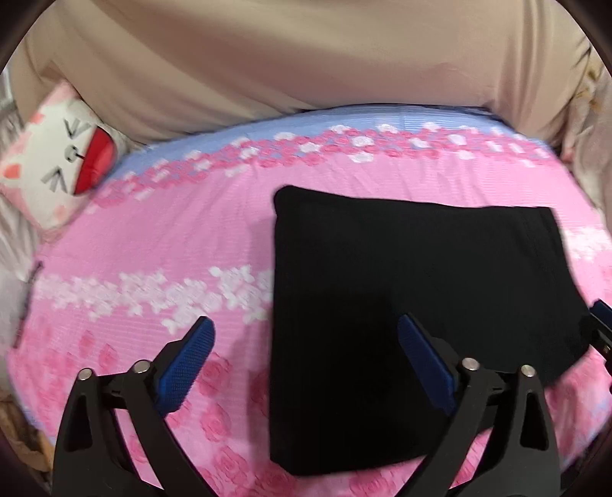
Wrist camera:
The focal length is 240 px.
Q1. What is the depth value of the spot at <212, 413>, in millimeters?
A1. Close to 136 mm.

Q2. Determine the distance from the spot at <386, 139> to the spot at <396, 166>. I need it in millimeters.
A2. It's about 89 mm.

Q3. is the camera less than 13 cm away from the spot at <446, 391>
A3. yes

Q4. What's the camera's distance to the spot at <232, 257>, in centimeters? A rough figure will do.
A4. The spot at <232, 257> sits about 23 cm away.

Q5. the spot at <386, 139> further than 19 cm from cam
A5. yes

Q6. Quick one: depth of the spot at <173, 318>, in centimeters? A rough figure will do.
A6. About 19 cm from the camera.

